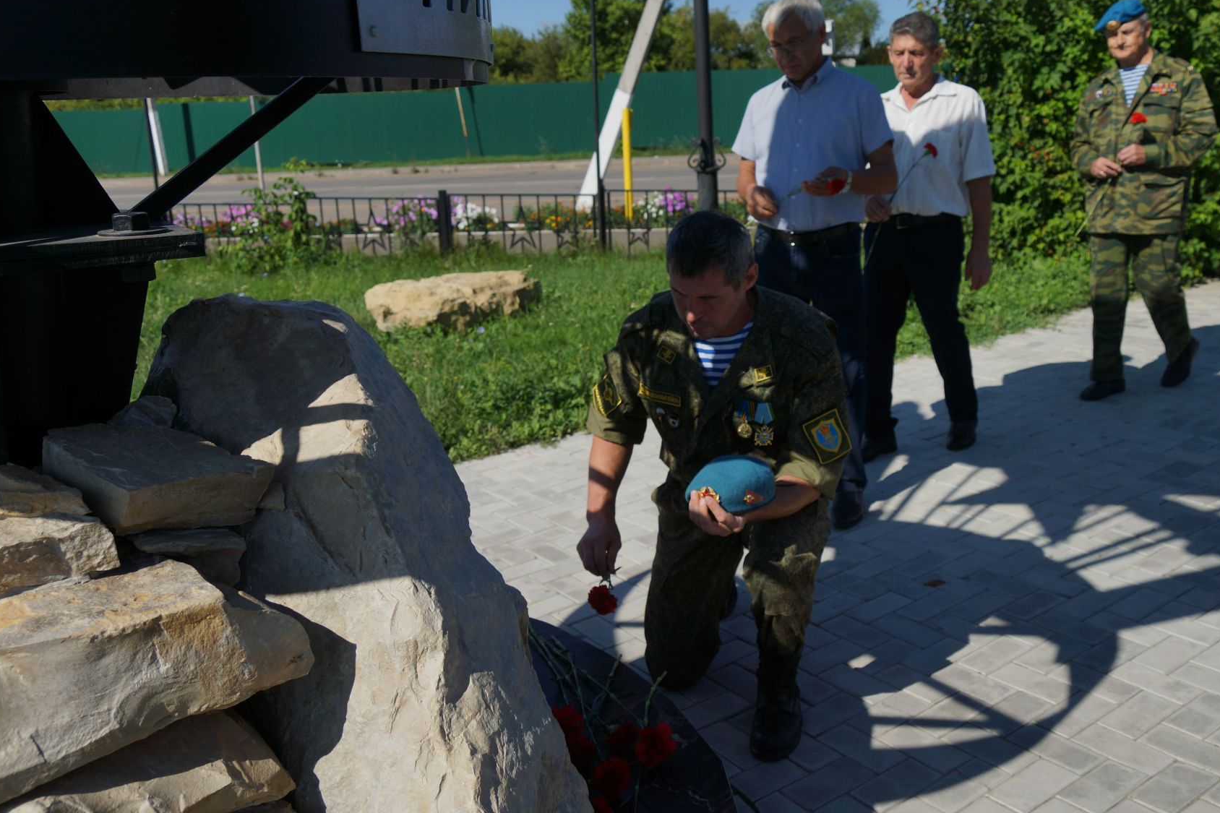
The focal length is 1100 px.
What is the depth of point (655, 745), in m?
2.512
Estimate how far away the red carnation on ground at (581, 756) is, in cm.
253.1
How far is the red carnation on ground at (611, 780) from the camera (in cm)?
238.9
